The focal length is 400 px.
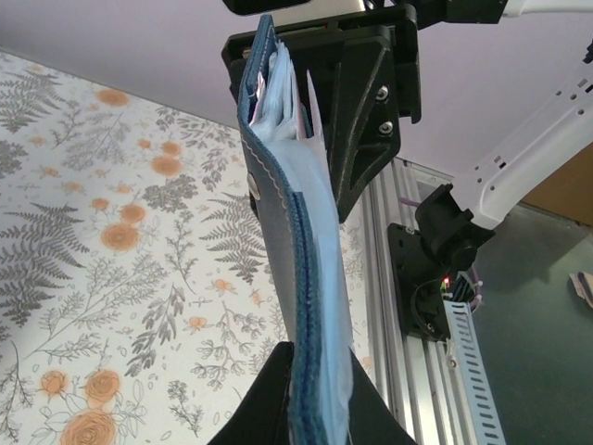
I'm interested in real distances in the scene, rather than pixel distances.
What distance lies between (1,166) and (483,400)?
0.647 m

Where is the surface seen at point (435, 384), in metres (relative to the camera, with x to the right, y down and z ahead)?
(0.166, 0.193, 0.473)

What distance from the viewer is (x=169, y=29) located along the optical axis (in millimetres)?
670

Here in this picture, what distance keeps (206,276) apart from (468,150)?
23.36 inches

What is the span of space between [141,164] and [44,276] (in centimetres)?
21.1

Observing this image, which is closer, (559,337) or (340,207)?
(340,207)

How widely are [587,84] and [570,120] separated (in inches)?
1.45

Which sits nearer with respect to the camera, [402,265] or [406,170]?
[402,265]

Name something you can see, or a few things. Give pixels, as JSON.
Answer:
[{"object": "card holder", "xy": [301, 250]}]

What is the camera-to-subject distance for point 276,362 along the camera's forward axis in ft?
0.265

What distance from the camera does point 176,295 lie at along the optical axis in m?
0.446

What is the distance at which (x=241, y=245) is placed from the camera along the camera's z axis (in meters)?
0.527

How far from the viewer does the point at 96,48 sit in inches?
27.48

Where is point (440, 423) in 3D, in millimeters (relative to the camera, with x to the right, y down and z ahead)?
(161, 224, 442)

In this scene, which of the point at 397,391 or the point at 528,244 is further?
the point at 528,244

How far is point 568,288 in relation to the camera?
700 millimetres

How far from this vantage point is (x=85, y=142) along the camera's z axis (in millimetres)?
559

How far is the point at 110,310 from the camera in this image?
410mm
